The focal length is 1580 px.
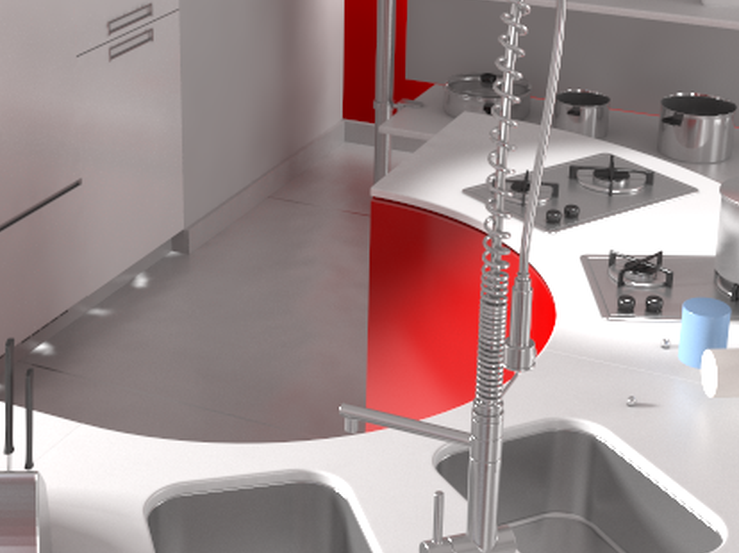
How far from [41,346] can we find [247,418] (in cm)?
76

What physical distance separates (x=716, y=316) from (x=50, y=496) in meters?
1.15

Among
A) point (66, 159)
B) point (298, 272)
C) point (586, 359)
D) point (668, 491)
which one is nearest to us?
point (668, 491)

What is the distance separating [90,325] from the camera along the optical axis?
487cm

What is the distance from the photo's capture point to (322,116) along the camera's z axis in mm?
6250

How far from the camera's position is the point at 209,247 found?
5.45 meters

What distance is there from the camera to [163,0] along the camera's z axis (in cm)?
493

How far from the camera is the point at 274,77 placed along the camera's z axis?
578 cm

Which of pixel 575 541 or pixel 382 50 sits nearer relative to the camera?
pixel 575 541

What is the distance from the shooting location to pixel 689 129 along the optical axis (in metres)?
5.07

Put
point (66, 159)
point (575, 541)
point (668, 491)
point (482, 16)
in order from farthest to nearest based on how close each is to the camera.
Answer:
point (482, 16) → point (66, 159) → point (575, 541) → point (668, 491)

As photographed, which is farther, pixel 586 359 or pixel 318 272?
pixel 318 272

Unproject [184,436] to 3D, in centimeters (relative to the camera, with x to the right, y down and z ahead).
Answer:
(-50, 43, 429)

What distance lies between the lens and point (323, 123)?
20.6 ft

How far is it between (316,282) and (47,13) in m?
1.35

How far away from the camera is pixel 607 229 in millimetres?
3390

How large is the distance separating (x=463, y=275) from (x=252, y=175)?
7.80ft

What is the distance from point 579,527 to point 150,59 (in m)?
2.69

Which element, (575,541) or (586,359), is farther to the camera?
(586,359)

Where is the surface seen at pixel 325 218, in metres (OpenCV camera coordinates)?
(-0.16, -0.21, 5.70)

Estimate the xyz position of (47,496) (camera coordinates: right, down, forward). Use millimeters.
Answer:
(-448, 305, 2202)

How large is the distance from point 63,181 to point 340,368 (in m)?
0.98

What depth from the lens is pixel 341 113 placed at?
6426mm
